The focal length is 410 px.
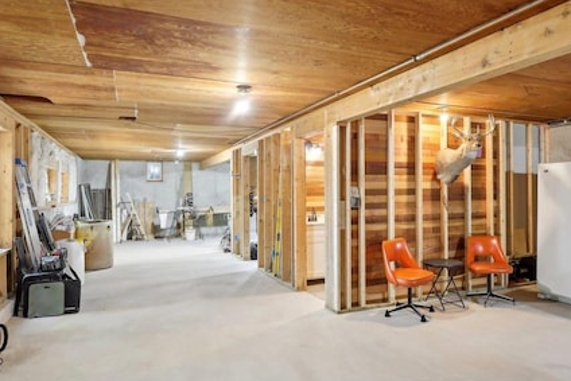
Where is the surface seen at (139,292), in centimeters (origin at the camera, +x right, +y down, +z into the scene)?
(-194, 137, 564)

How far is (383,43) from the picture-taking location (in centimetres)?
281

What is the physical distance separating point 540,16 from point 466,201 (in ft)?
10.6

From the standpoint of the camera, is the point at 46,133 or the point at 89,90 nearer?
the point at 89,90

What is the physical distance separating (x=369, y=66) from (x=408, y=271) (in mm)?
2209

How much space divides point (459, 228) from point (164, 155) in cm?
817

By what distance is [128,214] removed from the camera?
39.6 feet

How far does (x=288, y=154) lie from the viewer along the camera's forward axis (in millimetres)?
6195

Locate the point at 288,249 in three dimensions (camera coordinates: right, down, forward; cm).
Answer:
(6, 88, 609)

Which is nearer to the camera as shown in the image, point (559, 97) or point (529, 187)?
point (559, 97)

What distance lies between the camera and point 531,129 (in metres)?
5.77

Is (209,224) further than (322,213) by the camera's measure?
Yes

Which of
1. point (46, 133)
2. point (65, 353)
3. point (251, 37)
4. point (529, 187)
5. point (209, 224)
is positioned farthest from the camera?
point (209, 224)

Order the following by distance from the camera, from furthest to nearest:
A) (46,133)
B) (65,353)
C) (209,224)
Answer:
(209,224) > (46,133) > (65,353)

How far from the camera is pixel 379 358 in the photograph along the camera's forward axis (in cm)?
324

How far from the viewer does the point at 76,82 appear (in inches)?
153

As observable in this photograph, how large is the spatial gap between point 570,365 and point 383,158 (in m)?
2.74

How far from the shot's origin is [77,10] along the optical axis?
7.80 ft

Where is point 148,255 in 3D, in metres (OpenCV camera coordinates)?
(-2.89, 1.39, 9.02)

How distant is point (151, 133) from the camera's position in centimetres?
720

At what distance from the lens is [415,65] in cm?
323

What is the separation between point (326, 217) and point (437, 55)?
2.32m

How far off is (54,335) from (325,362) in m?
2.60
